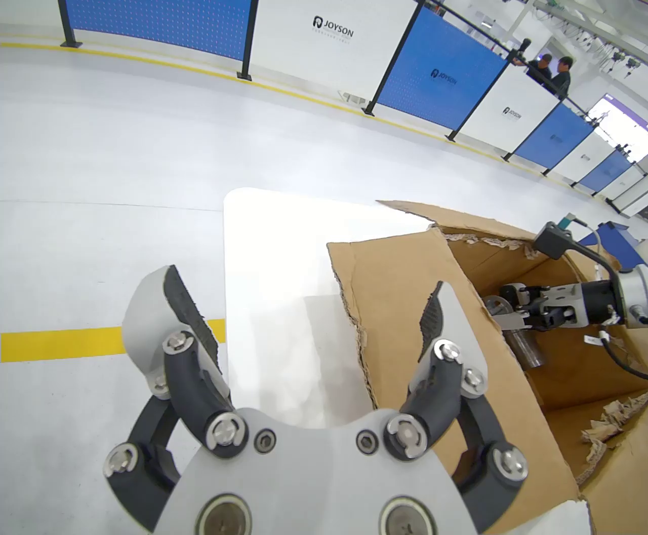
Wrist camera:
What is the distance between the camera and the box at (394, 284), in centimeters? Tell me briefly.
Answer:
From the viewpoint of this photo, the box at (394, 284) is 21.4 centimeters away.
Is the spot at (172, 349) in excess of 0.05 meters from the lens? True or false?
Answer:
true
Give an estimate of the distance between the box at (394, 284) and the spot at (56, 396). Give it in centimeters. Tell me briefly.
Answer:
The distance from the box at (394, 284) to the spot at (56, 396) is 100.3 centimeters.
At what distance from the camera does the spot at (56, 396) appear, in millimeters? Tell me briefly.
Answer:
From the lens, the spot at (56, 396) is about 648 millimeters away.
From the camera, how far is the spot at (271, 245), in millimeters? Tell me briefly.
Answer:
The distance from the camera to the spot at (271, 245) is 363 millimeters.
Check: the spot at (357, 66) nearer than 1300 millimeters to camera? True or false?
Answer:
false
